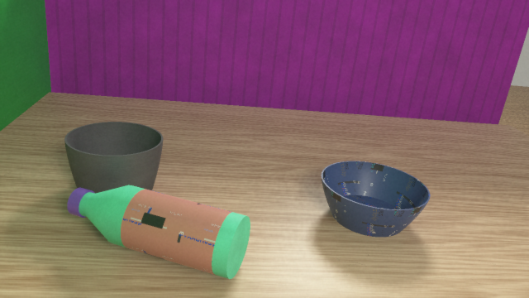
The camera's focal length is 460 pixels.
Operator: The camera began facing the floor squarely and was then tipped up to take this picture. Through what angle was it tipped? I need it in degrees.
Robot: 68
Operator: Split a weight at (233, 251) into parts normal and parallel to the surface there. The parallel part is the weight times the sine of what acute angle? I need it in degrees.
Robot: 89
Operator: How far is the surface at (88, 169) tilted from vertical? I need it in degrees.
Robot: 8
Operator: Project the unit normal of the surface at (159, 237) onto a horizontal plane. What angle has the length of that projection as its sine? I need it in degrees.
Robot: 76
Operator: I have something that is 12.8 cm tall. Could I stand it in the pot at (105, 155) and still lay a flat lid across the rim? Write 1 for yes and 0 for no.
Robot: 0
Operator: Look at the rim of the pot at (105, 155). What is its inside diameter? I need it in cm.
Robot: 11.1
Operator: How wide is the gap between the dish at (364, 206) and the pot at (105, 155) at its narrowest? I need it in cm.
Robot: 20.3
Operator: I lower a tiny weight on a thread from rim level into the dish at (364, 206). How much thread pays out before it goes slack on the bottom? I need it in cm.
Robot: 4.3
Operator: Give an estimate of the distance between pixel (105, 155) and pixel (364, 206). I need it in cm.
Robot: 29.9
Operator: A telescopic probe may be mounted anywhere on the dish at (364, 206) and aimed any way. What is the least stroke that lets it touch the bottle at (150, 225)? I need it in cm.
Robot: 12.1
